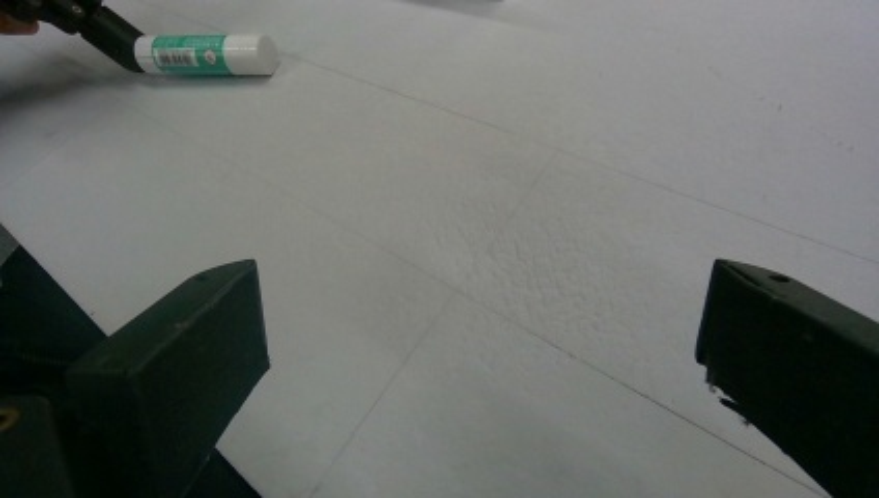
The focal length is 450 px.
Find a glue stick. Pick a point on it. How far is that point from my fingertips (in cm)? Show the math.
Where the fingertips would meet: pixel (474, 274), depth ≈ 11.2 cm
Glue stick: pixel (195, 54), depth ≈ 30.0 cm
Forward = object depth − fingertip depth = 30.0 − 11.2 = 18.8 cm
Right of the fingertips ≈ -17.1 cm
Down from the fingertips ≈ -13.6 cm
Total distance = √(forward² + right² + down²) = √(18.8² + (-17.1)² + (-13.6)²) = 28.8 cm
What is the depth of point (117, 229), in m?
0.260
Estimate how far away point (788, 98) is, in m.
0.223
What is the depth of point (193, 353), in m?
0.068
